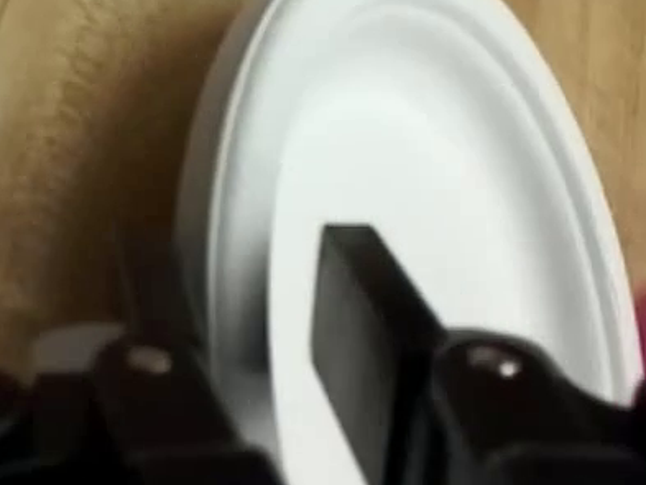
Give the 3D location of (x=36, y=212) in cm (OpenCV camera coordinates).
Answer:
(-4.3, -0.4, 18.1)

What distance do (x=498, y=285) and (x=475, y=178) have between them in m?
0.02

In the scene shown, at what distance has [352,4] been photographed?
8.23 inches

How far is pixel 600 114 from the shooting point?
333 mm

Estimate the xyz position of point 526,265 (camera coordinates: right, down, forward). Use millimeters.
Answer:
(38, 4, 251)

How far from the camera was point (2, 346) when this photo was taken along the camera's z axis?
0.567 ft

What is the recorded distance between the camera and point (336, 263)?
6.53 inches

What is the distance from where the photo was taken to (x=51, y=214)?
18.3 centimetres

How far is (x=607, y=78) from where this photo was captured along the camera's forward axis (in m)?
0.34

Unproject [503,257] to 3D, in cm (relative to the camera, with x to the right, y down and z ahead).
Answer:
(3.4, 0.3, 24.9)

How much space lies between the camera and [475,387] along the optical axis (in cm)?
13.0

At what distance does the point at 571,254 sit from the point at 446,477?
12.6 centimetres

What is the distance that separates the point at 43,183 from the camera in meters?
0.18

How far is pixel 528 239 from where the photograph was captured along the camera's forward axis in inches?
9.87

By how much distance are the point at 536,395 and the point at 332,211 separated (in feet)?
0.29

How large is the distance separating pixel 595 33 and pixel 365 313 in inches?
8.04

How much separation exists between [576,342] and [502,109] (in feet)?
0.16
